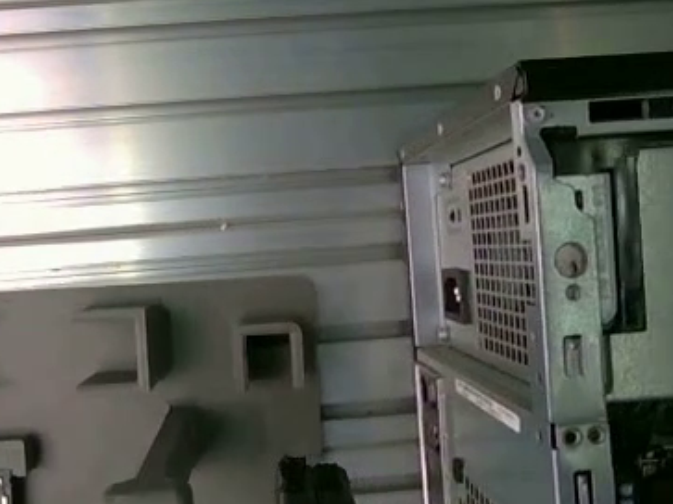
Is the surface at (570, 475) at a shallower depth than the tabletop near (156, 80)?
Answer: Yes
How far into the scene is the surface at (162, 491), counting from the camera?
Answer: 22.6 cm, roughly.
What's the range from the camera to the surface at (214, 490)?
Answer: It's 36.4 cm away.
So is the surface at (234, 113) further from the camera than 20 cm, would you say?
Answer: Yes
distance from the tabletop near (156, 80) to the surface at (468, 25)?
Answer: About 16.2 cm, straight-line.
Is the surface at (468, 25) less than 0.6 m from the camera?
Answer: Yes
